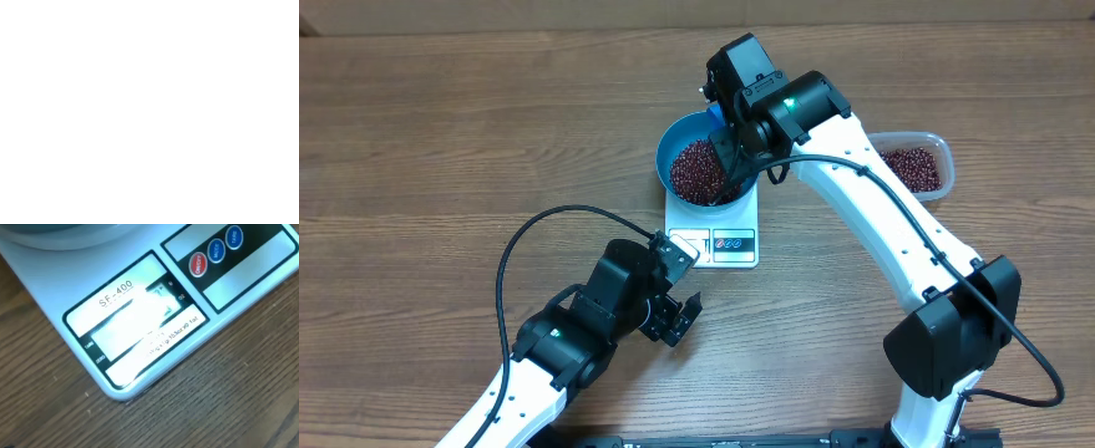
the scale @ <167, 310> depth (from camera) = 213 mm
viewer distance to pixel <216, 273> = 215 mm
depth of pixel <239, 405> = 209 mm
